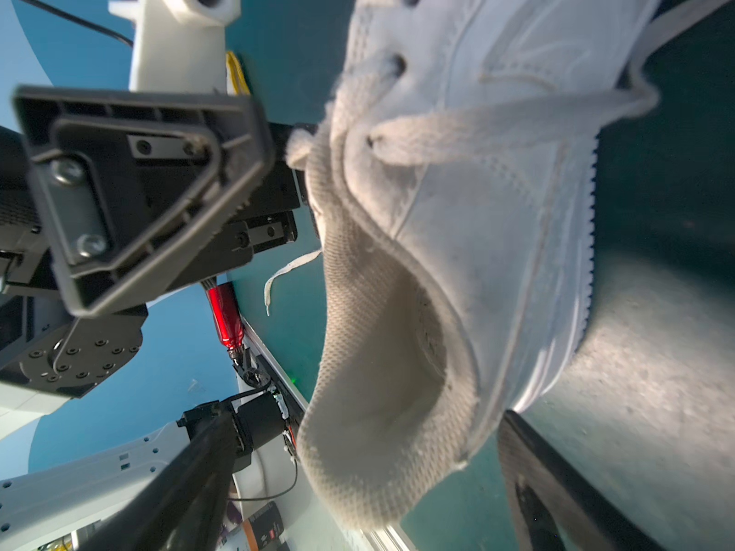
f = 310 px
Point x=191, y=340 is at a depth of 69 centimetres.
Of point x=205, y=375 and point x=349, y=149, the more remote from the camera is point x=205, y=375.
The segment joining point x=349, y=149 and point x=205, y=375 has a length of 82 centimetres.
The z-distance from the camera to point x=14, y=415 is 20 centimetres.
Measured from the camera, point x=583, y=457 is 15 centimetres away.
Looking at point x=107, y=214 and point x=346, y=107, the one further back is point x=107, y=214.
